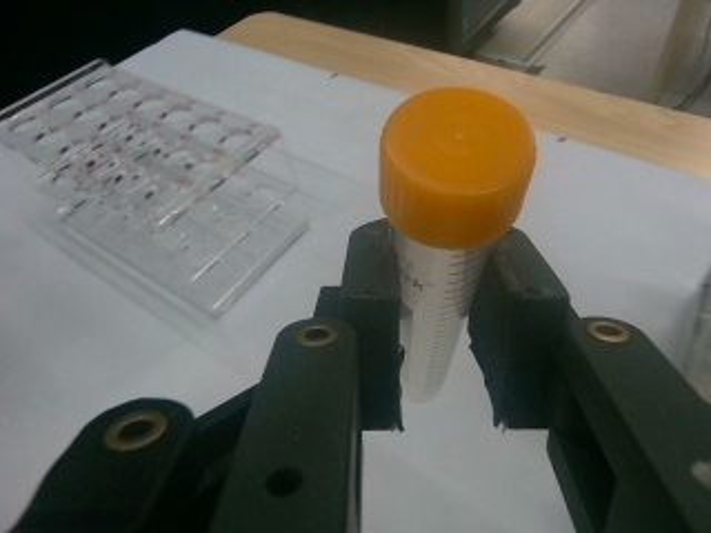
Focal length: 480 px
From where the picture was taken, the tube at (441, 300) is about 8.5cm away.
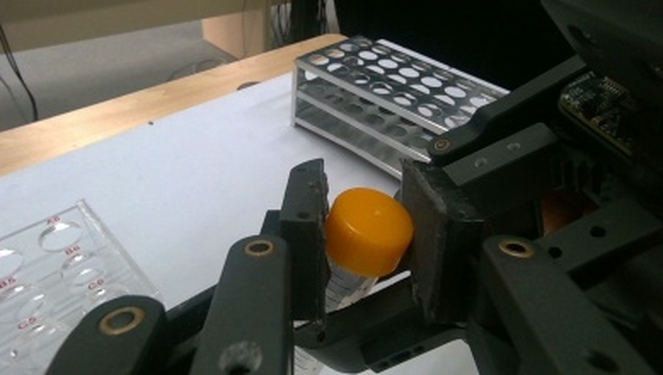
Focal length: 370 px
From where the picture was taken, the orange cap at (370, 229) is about 9.0cm away.
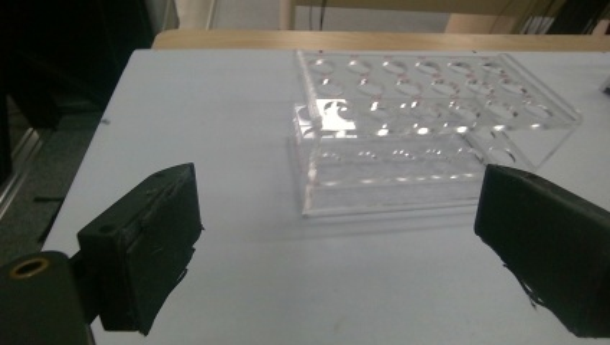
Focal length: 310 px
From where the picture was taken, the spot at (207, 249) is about 17.9cm away.
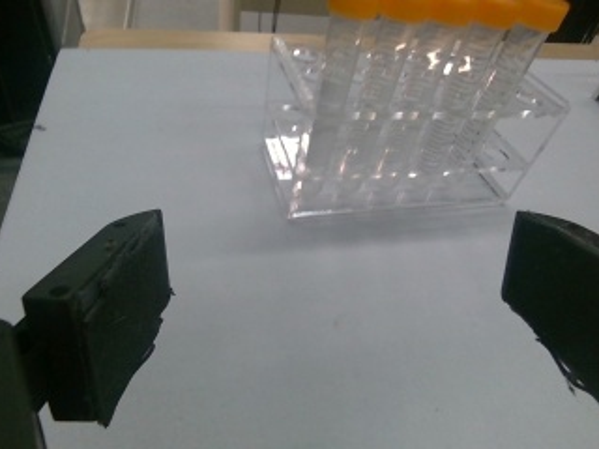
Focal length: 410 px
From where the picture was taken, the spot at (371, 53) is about 18.4cm away.
